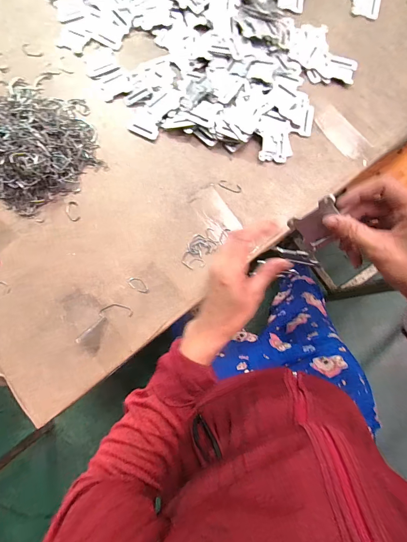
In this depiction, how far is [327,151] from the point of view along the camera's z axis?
47.7 cm

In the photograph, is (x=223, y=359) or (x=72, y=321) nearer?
(x=72, y=321)

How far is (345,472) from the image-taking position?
0.253m

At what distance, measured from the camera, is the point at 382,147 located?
459mm

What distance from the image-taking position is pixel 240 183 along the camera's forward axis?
47.4cm

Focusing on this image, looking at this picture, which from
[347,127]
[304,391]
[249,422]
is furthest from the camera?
[347,127]

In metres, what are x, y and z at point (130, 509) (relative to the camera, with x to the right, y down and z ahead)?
(-0.061, 0.198, 0.274)

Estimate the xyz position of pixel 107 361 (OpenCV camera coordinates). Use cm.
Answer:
(-14.0, 12.9, 46.0)

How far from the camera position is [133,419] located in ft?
1.110

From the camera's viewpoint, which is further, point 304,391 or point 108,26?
point 108,26

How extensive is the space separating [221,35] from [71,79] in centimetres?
26.6

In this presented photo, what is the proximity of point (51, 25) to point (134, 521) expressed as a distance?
27.97 inches

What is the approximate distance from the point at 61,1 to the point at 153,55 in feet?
0.664

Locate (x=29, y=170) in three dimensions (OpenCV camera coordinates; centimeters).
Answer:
(-25.6, -15.0, 44.2)

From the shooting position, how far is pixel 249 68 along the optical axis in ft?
1.497

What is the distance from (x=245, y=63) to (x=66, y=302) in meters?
0.468

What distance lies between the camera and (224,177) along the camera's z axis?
476 mm

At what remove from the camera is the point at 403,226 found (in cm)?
24.4

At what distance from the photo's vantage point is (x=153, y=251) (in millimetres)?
469

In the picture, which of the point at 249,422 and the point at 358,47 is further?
the point at 358,47

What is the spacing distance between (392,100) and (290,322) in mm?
484

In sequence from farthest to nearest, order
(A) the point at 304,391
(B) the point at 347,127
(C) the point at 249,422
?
(B) the point at 347,127, (A) the point at 304,391, (C) the point at 249,422

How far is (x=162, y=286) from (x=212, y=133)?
25.2 cm
